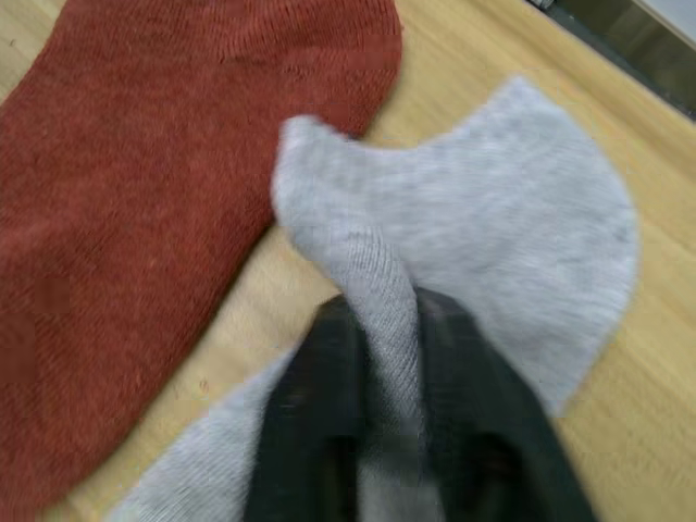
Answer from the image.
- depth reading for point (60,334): 10.5 cm
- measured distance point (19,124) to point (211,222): 6.9 cm
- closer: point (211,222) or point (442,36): point (211,222)
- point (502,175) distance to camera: 11.9 cm
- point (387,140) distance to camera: 13.3 cm
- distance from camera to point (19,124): 12.5 cm
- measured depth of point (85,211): 11.4 cm
